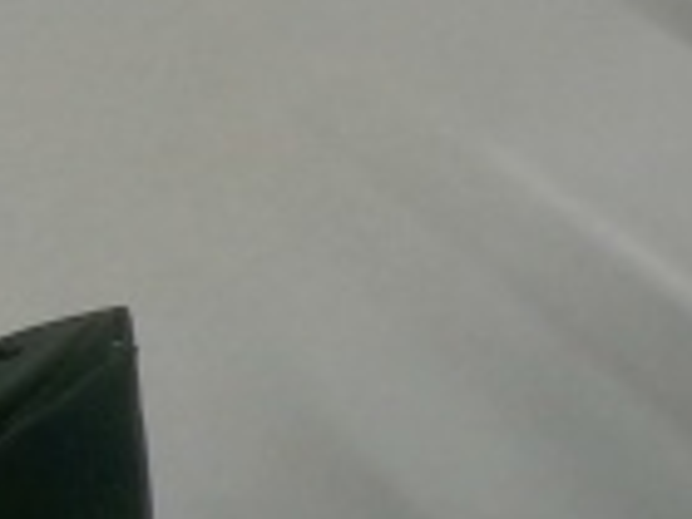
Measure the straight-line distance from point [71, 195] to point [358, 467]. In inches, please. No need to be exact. 3 inches
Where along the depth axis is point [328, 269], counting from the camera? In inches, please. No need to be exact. 7 inches
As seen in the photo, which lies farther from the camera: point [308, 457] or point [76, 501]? point [308, 457]
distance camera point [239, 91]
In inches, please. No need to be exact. 8 inches
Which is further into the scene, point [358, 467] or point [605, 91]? point [605, 91]
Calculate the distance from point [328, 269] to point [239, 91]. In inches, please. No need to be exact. 2 inches
